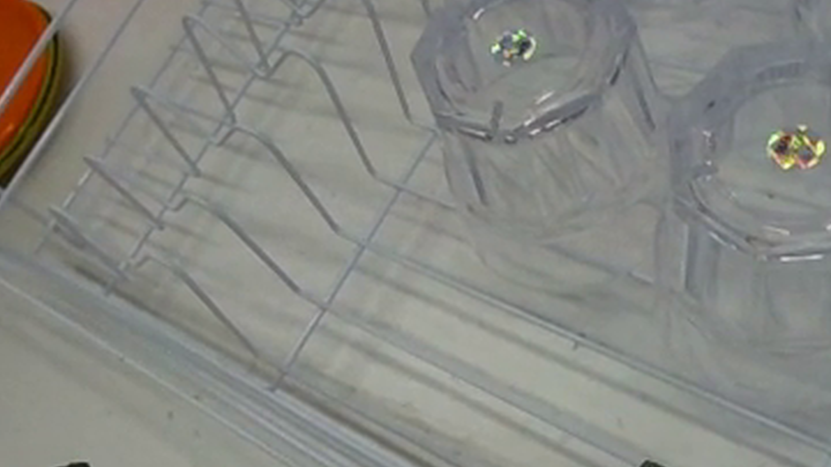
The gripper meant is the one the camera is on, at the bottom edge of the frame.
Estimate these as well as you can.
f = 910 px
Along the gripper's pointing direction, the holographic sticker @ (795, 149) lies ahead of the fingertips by 98 mm.
